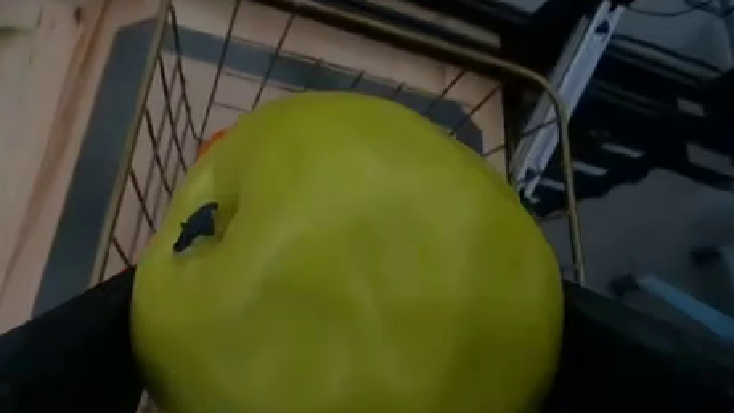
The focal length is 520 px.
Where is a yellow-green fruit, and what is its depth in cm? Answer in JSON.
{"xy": [347, 286], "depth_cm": 7.3}
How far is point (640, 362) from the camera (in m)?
0.070
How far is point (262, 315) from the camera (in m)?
0.074
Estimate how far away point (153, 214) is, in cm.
32.5
